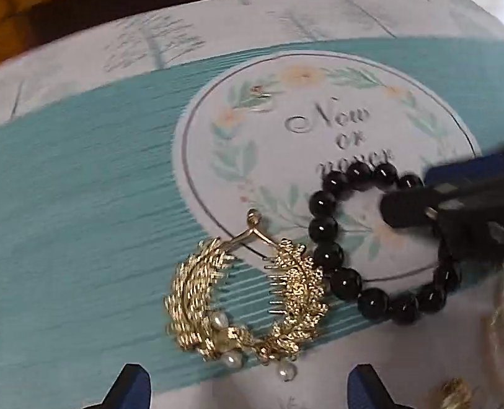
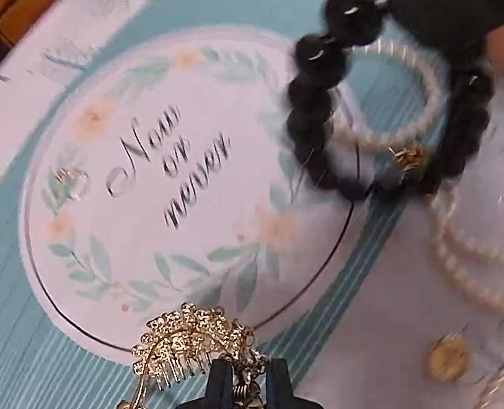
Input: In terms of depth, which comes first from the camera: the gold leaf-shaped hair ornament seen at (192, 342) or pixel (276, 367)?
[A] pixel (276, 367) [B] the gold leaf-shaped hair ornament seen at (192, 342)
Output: A
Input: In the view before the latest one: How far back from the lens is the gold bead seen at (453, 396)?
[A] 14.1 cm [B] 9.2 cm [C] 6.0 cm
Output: A
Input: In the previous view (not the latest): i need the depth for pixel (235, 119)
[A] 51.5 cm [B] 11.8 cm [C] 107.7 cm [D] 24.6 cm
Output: D
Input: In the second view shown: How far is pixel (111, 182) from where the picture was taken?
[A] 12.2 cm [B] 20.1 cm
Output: B
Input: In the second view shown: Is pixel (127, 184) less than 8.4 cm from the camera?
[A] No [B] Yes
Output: A
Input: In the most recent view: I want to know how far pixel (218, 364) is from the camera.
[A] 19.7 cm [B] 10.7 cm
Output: B
